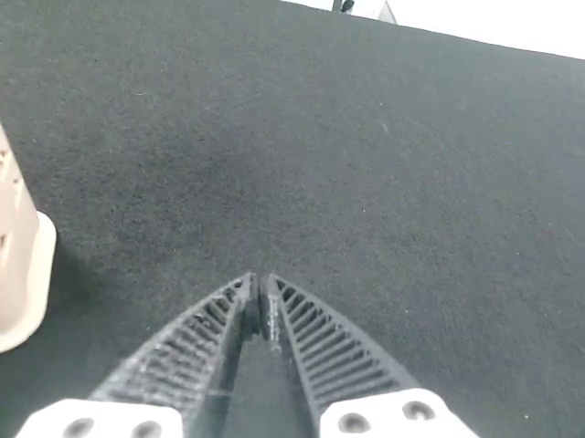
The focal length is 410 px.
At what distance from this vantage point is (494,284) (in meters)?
0.22

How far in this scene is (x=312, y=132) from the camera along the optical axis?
26.4cm

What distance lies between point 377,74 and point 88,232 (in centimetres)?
22.7

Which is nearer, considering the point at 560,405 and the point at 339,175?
the point at 560,405

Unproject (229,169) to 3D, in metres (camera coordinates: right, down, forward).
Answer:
(-0.033, -0.025, 0.236)

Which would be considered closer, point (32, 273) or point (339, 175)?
point (32, 273)

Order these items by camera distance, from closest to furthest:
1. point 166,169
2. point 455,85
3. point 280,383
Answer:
point 280,383
point 166,169
point 455,85

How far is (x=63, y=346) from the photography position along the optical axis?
0.557 feet

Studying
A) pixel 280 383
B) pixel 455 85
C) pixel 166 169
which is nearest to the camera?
pixel 280 383

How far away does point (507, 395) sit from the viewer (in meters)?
0.19

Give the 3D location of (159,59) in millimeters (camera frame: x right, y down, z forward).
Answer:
(-85, -103, 279)

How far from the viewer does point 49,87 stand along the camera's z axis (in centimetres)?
24.9

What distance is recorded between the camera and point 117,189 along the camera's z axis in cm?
21.6

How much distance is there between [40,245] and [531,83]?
0.36m

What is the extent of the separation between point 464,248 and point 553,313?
54mm

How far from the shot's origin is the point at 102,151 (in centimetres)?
22.9

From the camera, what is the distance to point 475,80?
32.7 cm

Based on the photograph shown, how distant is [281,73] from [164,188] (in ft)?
0.41

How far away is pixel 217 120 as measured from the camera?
0.26m

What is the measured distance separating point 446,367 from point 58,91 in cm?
25.9

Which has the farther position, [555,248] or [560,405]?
[555,248]

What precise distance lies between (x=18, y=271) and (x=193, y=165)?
0.10 meters

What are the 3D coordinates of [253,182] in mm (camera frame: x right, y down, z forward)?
(-19, -17, 233)
